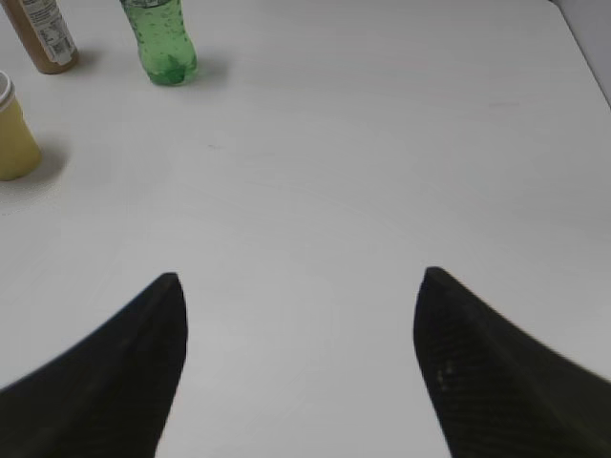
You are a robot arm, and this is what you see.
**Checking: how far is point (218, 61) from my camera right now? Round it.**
Approximately 55 cm.

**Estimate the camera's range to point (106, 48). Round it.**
It's roughly 58 cm from the lens.

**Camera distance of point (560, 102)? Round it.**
49 cm.

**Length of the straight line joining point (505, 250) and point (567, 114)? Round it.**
19 cm

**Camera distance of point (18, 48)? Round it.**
Roughly 59 cm from the viewpoint.

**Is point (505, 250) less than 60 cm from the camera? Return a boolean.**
true

